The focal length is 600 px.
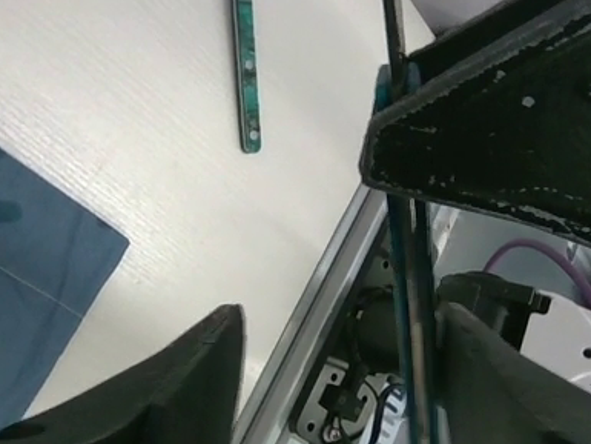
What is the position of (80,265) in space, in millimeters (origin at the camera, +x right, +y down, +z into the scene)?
(-117, 24, 335)

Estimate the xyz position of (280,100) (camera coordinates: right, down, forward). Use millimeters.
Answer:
(-10, -85, 428)

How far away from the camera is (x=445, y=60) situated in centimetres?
9.8

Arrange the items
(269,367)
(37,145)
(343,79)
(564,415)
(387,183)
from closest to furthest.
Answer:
(564,415) < (387,183) < (37,145) < (269,367) < (343,79)

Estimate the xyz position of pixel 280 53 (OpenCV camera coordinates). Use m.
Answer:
(-0.010, -0.119, 0.428)

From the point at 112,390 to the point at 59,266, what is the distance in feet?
0.836

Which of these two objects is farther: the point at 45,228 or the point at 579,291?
the point at 579,291

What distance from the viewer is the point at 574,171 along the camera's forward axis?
0.091 metres

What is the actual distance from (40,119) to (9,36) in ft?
0.141

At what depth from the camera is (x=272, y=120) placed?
42.4 centimetres

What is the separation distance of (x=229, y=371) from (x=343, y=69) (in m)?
0.378

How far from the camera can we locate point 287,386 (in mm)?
428

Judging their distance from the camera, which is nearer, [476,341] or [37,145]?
[476,341]

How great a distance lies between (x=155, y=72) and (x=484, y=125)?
12.07 inches

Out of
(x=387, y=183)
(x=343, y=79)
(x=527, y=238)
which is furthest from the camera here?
(x=527, y=238)

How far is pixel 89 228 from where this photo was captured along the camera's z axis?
33.8 cm

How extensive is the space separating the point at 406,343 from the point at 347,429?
1.148ft

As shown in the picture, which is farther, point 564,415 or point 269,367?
point 269,367

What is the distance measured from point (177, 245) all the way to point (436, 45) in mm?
295

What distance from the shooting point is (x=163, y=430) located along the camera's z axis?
0.264 feet

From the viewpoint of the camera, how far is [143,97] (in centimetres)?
36.1

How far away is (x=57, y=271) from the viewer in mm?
327

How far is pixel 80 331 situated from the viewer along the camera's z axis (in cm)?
33.6
